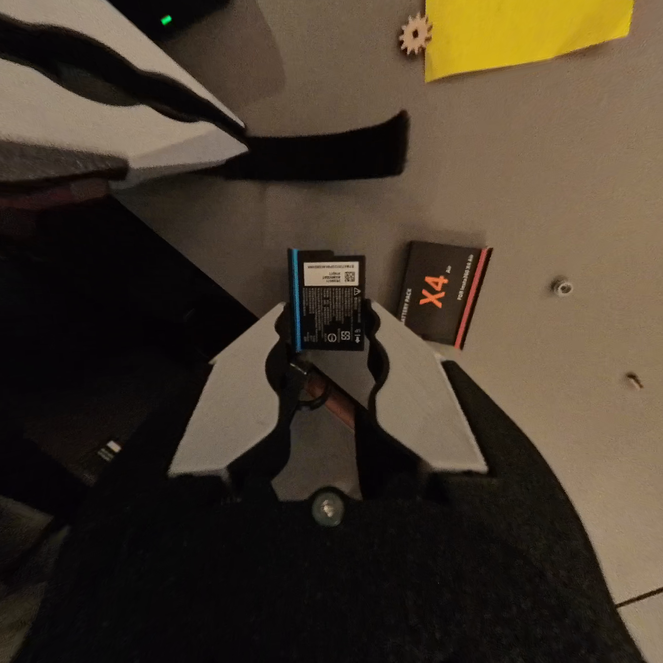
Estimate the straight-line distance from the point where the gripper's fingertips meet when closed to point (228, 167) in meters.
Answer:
0.101

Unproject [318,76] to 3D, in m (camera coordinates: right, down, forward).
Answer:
(-0.006, -0.130, 0.142)

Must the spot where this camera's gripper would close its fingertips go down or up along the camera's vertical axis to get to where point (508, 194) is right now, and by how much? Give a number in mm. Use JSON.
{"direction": "up", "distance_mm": 54}

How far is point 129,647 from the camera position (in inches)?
1.47

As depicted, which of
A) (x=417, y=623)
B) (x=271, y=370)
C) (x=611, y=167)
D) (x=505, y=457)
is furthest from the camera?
(x=611, y=167)

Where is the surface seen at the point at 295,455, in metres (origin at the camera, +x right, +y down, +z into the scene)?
(-0.028, 0.097, 0.218)

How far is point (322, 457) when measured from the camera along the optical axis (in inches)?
8.41

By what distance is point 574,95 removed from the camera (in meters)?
0.125

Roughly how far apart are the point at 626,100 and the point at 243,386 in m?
0.199

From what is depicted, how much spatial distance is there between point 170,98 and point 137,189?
7.3 cm

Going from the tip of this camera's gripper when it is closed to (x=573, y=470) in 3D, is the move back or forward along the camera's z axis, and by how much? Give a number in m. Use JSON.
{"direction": "forward", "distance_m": 0.025}

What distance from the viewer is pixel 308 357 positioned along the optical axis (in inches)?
7.31

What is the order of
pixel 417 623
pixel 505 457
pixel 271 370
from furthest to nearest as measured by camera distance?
pixel 271 370
pixel 505 457
pixel 417 623

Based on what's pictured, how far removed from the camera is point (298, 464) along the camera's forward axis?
0.720 feet

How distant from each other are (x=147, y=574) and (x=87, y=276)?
244 millimetres

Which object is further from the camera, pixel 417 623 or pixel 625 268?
pixel 625 268

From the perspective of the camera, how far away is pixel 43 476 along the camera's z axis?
227mm

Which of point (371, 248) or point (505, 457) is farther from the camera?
point (371, 248)

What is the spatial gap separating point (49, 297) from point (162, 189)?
0.437 feet

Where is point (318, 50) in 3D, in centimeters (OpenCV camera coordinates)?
(-0.6, -14.0, 13.8)

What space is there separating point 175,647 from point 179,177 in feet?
0.670

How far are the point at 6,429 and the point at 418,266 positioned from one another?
283 mm

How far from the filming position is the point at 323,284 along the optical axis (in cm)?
14.6

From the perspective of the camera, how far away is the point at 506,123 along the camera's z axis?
0.132 m

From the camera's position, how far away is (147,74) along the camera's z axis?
4.45 inches

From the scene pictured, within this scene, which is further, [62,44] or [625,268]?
[625,268]

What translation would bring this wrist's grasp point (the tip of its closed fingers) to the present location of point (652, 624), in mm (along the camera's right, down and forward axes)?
(230, 224, 46)
